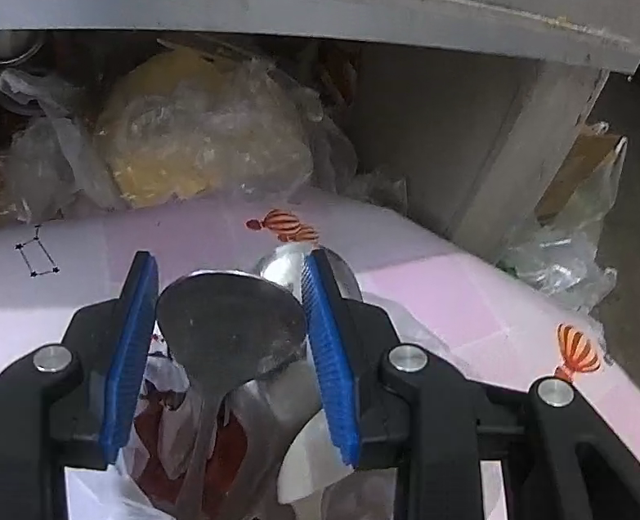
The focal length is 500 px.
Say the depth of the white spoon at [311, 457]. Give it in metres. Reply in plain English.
Somewhere near 0.111m.
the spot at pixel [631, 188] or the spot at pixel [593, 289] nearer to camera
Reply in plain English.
That would be the spot at pixel [593, 289].
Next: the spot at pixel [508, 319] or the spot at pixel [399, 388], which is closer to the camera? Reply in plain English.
The spot at pixel [399, 388], it seems.
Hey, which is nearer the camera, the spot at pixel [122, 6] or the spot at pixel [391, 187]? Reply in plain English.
That would be the spot at pixel [122, 6].
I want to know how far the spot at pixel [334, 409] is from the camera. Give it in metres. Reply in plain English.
It's roughly 0.088m from the lens.
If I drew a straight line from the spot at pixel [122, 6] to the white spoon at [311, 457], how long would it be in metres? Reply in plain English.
About 0.189m.
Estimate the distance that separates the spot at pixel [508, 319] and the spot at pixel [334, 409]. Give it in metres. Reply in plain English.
It comes to 0.372m.
